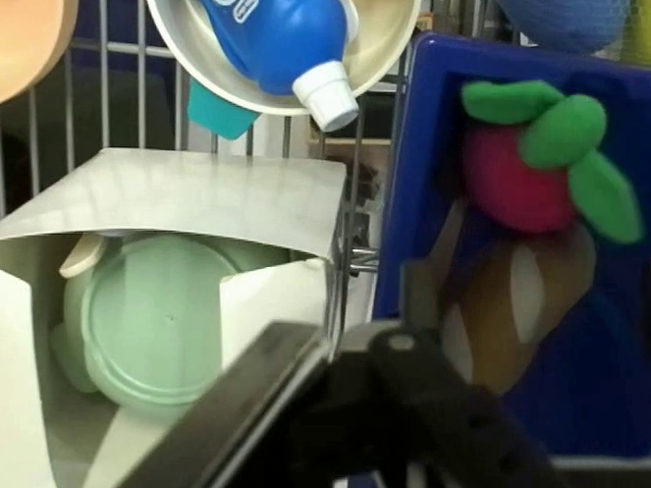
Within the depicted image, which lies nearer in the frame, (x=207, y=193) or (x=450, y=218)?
(x=450, y=218)

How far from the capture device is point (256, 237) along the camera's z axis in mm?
283

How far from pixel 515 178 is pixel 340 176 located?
0.406ft

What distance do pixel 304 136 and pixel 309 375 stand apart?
0.305 m

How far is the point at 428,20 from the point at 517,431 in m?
0.308

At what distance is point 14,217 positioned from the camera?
0.305m

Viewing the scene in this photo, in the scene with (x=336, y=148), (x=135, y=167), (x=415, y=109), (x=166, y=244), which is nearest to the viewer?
(x=415, y=109)

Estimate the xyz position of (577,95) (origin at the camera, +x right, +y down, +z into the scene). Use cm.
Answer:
(8.9, -5.2, 24.4)

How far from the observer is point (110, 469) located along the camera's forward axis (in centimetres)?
34.8

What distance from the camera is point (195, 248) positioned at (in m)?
0.326

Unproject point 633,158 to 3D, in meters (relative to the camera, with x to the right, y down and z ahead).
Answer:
(0.123, -0.034, 0.275)

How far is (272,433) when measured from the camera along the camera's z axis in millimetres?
103

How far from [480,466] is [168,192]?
269 mm

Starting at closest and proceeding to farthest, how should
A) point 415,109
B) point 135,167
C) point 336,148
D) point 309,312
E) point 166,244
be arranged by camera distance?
point 415,109 → point 309,312 → point 166,244 → point 135,167 → point 336,148

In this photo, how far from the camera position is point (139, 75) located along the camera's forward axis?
0.403m

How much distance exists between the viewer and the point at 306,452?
0.117 m

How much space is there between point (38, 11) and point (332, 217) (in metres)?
0.188

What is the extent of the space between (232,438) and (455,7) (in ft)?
1.011

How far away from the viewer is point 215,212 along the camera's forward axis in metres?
0.308

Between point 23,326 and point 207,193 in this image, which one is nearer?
point 23,326

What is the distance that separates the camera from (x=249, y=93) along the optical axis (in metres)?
0.346

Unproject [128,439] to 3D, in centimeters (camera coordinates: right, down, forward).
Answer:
(-9.1, 9.2, 35.5)

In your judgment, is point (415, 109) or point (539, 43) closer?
point (415, 109)
